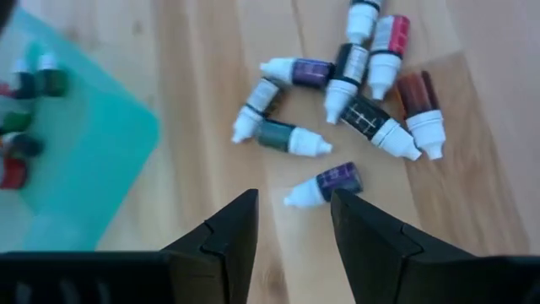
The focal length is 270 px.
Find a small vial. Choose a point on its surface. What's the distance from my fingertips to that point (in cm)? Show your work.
Where the fingertips would meet: at (297, 202), depth ≈ 11.0 cm
Small vial: at (310, 194), depth ≈ 16.6 cm
Forward = object depth − fingertip depth = 16.6 − 11.0 = 5.6 cm
Right of the fingertips ≈ 1.3 cm
Down from the fingertips ≈ 0.5 cm
Total distance = √(forward² + right² + down²) = √(5.6² + 1.3² + 0.5²) = 5.8 cm
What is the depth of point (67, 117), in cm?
27.7
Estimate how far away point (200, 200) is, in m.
0.210
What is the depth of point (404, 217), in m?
0.159
